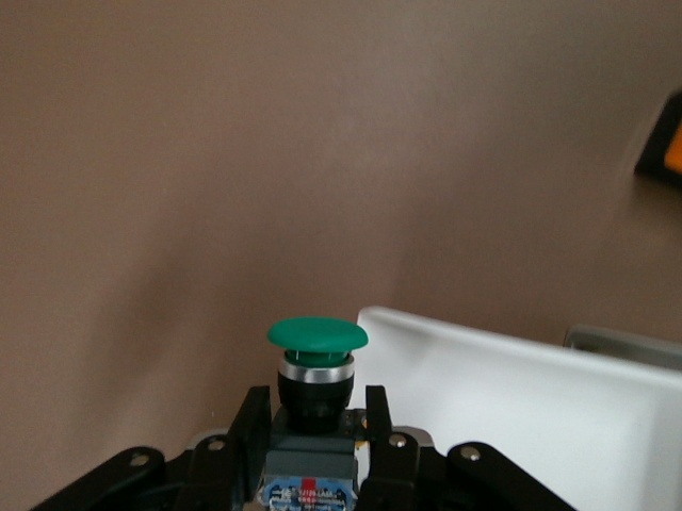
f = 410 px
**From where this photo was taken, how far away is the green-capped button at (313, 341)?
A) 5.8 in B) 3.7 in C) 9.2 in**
A

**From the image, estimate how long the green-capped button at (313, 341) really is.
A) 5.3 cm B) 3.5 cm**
B

